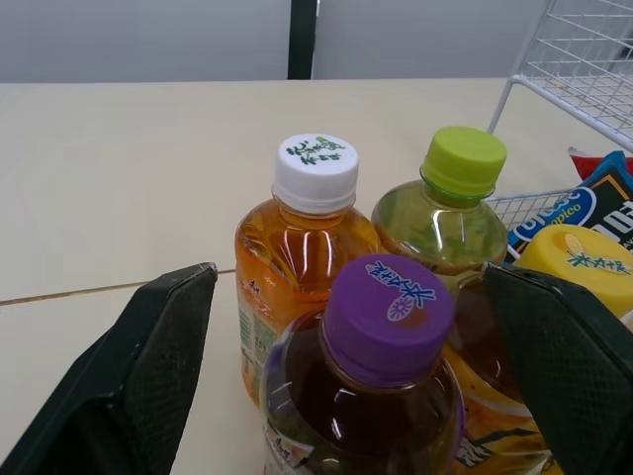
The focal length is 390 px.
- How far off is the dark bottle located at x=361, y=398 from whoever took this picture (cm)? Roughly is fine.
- ~9 centimetres
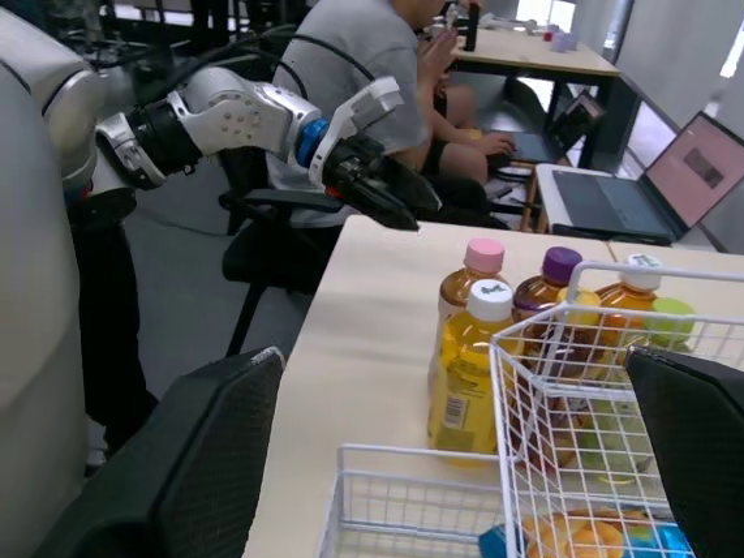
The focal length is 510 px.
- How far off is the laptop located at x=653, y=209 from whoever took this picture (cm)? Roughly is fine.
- ~109 centimetres
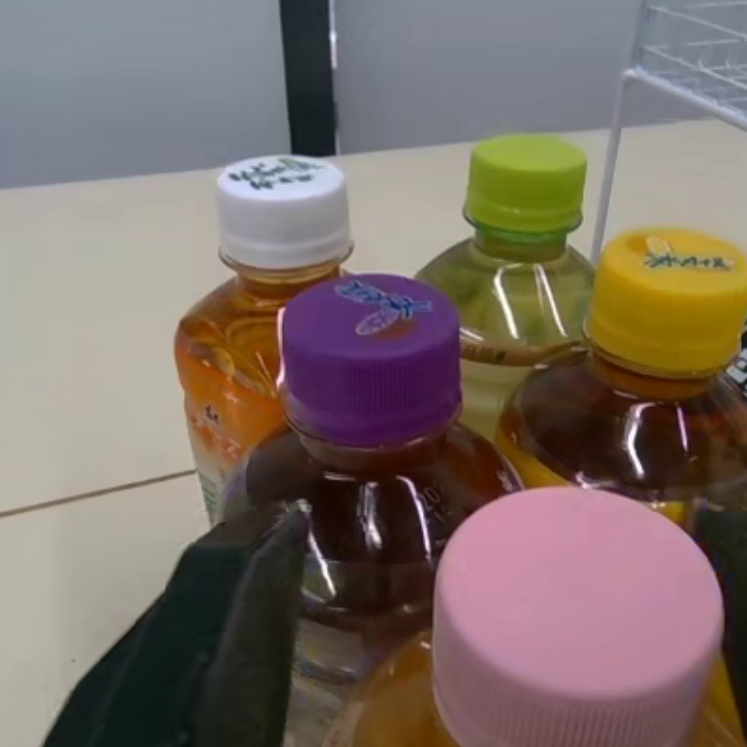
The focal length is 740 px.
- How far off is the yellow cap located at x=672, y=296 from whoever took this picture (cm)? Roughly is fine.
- ~12 centimetres
